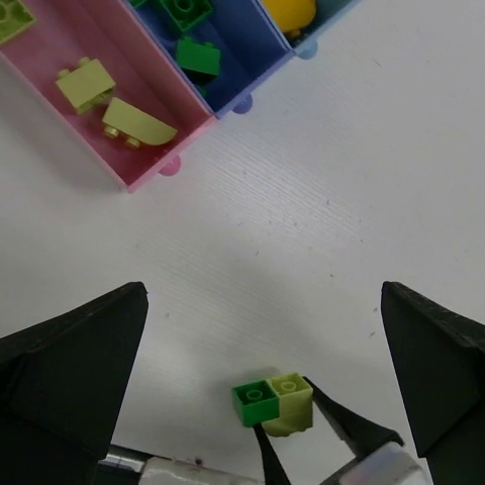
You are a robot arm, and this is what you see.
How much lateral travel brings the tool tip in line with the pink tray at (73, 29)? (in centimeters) It's 13.8 centimetres left.
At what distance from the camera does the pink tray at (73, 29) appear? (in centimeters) I'd say 27.8 centimetres.
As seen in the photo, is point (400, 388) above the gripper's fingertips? No.
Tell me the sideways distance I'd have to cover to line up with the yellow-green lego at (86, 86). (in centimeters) 11.9 centimetres left, roughly.
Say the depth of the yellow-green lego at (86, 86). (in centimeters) Close to 25.7 centimetres.
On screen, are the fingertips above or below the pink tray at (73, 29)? In the frame, the fingertips are below the pink tray at (73, 29).
